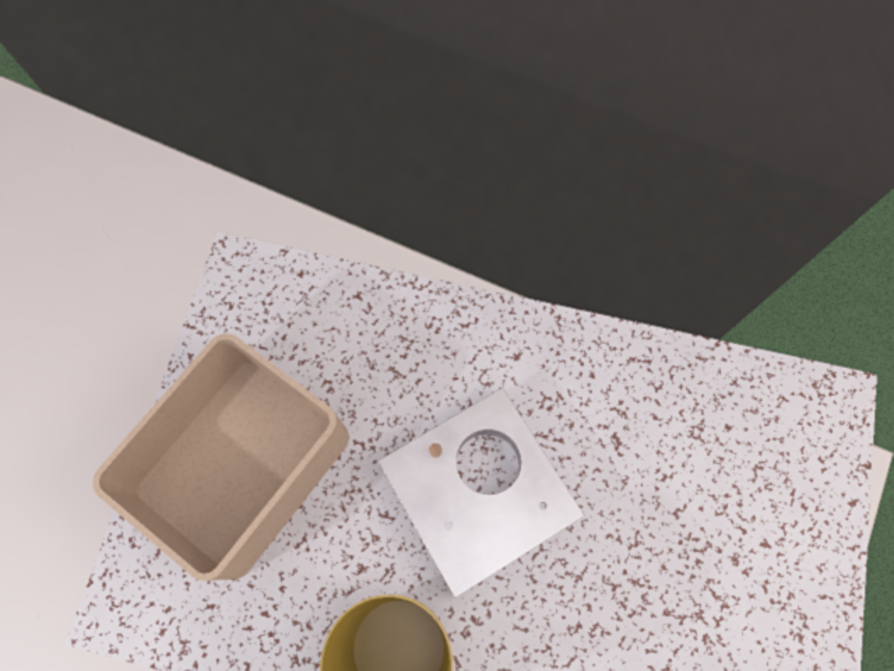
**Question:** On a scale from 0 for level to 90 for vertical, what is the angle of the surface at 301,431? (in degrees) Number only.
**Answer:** 0

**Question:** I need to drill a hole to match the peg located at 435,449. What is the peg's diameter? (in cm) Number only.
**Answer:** 0.9

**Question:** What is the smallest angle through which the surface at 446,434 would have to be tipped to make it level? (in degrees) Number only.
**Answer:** 0

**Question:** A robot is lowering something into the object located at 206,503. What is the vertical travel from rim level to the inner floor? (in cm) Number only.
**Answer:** 5.9

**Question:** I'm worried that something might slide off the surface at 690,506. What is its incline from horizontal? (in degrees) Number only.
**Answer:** 0

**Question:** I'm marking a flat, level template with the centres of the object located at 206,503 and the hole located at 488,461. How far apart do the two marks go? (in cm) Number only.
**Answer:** 18.3

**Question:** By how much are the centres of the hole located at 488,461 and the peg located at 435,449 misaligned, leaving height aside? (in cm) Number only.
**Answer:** 3.8

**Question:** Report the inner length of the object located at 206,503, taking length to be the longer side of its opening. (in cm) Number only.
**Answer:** 12.7

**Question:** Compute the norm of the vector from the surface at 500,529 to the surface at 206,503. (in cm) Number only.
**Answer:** 21.5

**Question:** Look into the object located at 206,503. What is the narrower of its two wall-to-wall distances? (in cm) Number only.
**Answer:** 10.1

